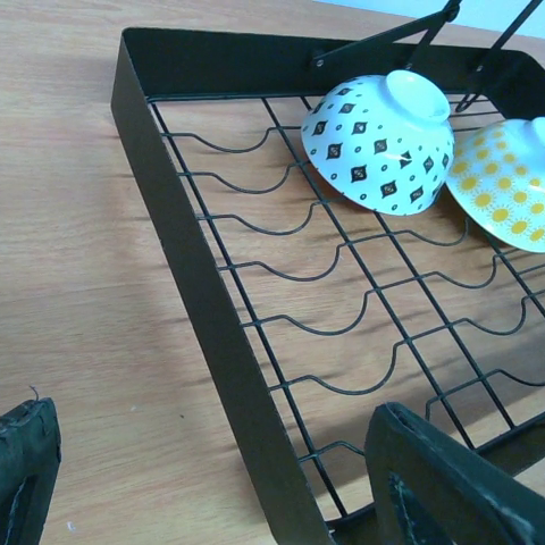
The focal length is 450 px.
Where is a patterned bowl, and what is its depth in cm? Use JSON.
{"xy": [377, 139], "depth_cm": 28.8}
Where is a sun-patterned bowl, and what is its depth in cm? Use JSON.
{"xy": [511, 178], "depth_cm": 31.9}
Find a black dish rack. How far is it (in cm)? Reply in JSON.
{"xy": [168, 68], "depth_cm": 29.6}
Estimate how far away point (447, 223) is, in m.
0.368
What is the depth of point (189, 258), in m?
0.218
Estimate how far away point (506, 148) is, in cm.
32.4
